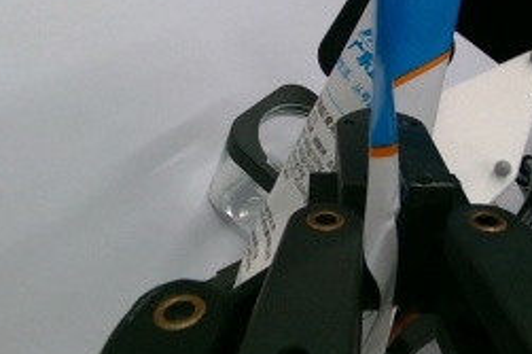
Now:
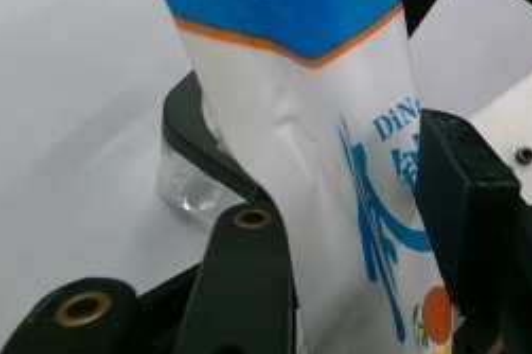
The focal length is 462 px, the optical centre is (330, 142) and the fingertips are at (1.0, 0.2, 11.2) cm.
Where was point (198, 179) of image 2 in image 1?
[242, 190]
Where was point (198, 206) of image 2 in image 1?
[238, 213]
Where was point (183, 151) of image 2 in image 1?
[241, 163]
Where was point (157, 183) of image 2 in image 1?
[208, 193]
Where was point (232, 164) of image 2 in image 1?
[275, 175]
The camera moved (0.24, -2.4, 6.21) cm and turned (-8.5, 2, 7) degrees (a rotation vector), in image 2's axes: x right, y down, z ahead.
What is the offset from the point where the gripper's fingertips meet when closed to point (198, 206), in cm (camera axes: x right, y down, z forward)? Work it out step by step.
In image 1: (238, 213)
Lens distortion: small
Corrected for the turn = (238, 213) rotated by (8.5, -2, -7) degrees = (228, 156)
Parallax in y = 156 - 206 = -50 px
Pixels from centre = 156 - 142 = 14 px
Depth = (focal length * move down - pixels from centre * move ahead) / parallax = (462 * (-2.4) - 14 * 6.21) / (-50) = (-1108.8 - 86.94) / (-50) = -1195.74 / (-50) = 23.9 cm
Right of the camera = (x - centre x) * depth / focal length = (198 - 330) * 23.9 / 462 = -6.8 cm
Down from the camera = (y - centre y) * depth / focal length = (206 - 142) * 23.9 / 462 = 3.3 cm
Offset = (right, down, depth) - fingertips = (-6.8, 3.3, 23.9) - (1.0, 0.2, 11.2) = (-7.8, 3.1, 12.7) cm
Between the fingers? no
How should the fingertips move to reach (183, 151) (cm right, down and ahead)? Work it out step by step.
In image 1: (241, 163)
Lens distortion: small
Corrected for the turn = (241, 163) rotated by (8.5, -2, -7) degrees = (223, 106)
Parallax in y = 106 - 151 = -45 px
Pixels from centre = 106 - 142 = -36 px
Depth = (focal length * move down - pixels from centre * move ahead) / parallax = (462 * (-2.4) - (-36) * 6.21) / (-45) = (-1108.8 - (-223.56)) / (-45) = -885.24 / (-45) = 19.7 cm
Right of the camera = (x - centre x) * depth / focal length = (183 - 330) * 19.7 / 462 = -6.3 cm
Down from the camera = (y - centre y) * depth / focal length = (151 - 142) * 19.7 / 462 = 0.4 cm
Offset = (right, down, depth) - fingertips = (-6.3, 0.4, 19.7) - (1.0, 0.2, 11.2) = (-7.3, 0.2, 8.5) cm
Between the fingers? no
